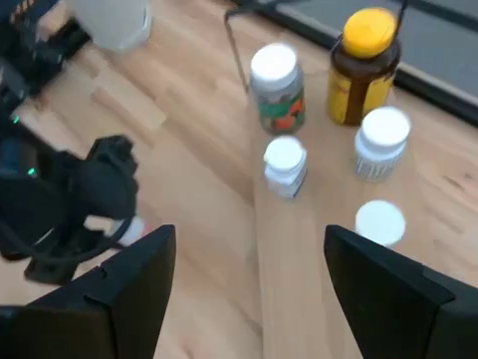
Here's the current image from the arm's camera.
<question>To get my fingers lined up with the white cap located at (379, 220), which way and how far do I move sideways? In meters, please. Answer in JSON. Positive means right.</question>
<answer>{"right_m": 0.141}</answer>
<question>Is the white cap located at (379, 220) still farther away than 0.4 m along the line the tool tip is pointing? Answer in JSON.</question>
<answer>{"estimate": false}</answer>
